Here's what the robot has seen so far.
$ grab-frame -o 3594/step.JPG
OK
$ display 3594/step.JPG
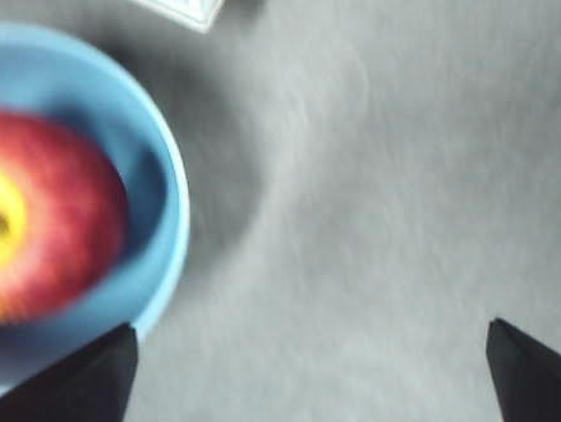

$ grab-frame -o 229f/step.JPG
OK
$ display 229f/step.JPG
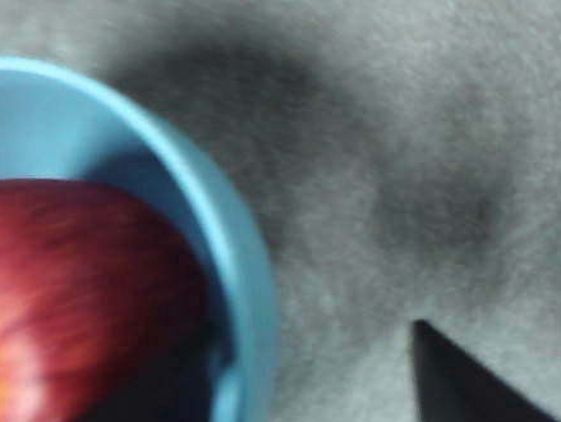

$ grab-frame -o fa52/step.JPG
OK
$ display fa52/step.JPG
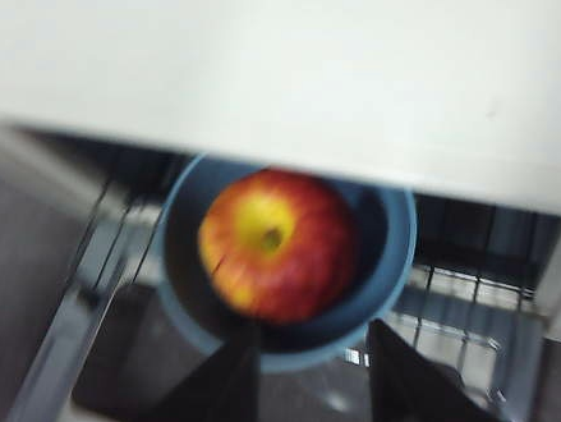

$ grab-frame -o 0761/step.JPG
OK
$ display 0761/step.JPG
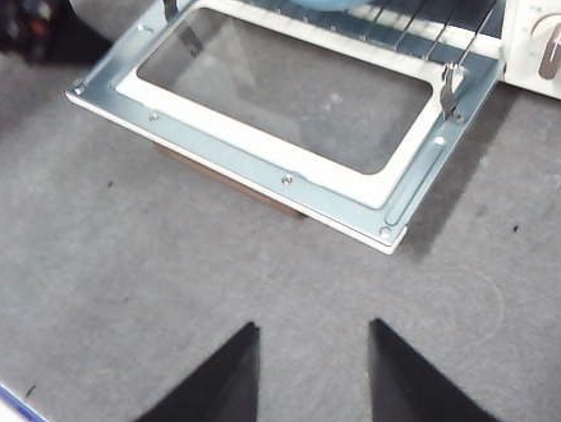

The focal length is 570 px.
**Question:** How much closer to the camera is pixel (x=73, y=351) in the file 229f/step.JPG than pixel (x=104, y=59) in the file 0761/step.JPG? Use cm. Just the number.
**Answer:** 35.5

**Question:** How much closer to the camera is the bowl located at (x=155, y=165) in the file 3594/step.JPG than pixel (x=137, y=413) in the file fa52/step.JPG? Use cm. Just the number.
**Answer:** 15.2

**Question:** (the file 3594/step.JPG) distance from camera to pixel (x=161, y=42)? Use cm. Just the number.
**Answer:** 25.6

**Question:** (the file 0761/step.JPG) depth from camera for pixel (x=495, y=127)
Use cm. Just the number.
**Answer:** 41.3

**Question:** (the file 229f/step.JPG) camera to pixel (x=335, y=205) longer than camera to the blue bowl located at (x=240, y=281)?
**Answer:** yes

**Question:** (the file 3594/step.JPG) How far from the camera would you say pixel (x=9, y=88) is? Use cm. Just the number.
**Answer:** 22.9

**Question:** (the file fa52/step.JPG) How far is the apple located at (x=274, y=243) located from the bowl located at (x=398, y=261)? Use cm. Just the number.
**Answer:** 5.3

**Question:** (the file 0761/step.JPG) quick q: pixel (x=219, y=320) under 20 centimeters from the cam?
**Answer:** no

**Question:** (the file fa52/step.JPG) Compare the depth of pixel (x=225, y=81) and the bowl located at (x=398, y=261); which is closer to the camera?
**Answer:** pixel (x=225, y=81)

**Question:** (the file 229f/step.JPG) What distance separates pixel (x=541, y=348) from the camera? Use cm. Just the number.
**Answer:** 13.7

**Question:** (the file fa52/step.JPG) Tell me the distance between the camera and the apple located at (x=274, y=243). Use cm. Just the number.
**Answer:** 24.7

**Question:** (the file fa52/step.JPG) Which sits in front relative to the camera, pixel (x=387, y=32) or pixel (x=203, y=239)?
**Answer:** pixel (x=387, y=32)

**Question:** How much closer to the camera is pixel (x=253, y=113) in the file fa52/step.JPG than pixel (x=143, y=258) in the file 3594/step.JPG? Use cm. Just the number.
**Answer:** 4.2

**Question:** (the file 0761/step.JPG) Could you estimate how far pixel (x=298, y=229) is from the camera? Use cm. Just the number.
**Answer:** 40.6

